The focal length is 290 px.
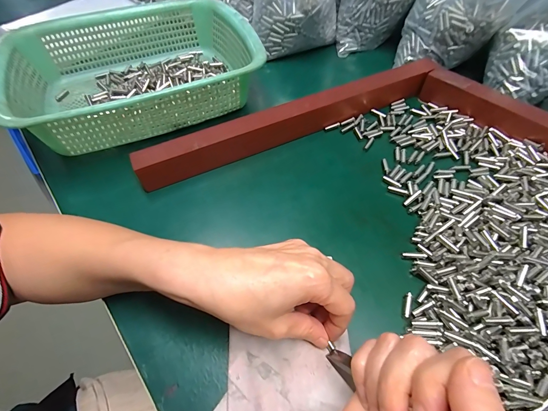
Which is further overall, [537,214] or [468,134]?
[468,134]

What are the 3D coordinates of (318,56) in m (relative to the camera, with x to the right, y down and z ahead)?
(0.074, -0.249, 0.478)

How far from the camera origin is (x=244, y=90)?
0.370 meters

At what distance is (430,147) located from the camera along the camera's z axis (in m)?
0.337

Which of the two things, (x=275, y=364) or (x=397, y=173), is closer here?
(x=275, y=364)

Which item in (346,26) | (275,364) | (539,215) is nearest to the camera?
(275,364)

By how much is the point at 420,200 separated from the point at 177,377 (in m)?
0.270

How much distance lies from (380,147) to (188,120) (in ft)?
0.781

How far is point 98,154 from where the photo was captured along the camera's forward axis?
34.7cm

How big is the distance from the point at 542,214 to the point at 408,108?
190mm

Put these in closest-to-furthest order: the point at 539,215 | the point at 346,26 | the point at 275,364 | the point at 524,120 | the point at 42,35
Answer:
the point at 275,364
the point at 539,215
the point at 524,120
the point at 42,35
the point at 346,26

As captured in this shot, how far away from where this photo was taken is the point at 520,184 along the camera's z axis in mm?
293

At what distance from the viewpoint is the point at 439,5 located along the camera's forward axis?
37.0cm

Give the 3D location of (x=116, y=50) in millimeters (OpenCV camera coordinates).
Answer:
(-237, -233, 430)

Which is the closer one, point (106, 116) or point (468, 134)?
point (106, 116)

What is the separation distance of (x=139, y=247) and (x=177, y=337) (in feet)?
0.278

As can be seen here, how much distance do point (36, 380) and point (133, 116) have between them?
0.357 meters

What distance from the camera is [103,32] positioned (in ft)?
1.335

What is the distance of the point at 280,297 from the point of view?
0.586ft

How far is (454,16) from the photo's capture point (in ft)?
1.179

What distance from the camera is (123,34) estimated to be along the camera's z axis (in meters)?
0.420

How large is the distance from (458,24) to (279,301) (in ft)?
1.346

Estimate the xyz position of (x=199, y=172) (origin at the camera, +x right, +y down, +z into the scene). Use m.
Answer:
(-0.086, -0.038, 0.329)
